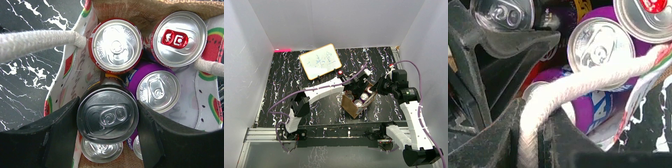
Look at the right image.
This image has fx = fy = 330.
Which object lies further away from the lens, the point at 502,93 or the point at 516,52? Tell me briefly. The point at 502,93 is the farther one.
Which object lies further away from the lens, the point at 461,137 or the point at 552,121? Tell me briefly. The point at 461,137 is the farther one.
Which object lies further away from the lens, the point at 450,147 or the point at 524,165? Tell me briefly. The point at 450,147 is the farther one.
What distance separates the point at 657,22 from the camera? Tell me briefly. That's 0.195 m.
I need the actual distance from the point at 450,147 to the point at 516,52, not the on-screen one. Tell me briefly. My estimate is 0.437 m.
